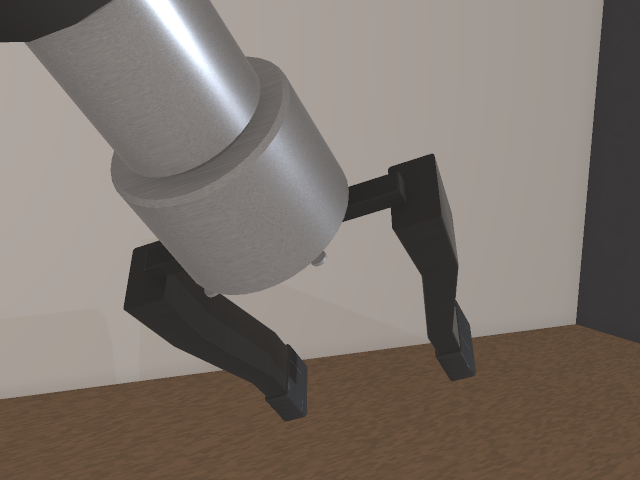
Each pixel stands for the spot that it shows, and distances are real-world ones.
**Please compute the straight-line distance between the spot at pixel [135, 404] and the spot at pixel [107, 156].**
3.0 feet.

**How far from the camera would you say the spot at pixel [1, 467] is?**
9.4 feet.

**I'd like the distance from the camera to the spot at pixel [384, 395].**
12.1 feet.

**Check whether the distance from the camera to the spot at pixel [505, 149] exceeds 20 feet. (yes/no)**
No.

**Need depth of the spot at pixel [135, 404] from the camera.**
11.4 feet.

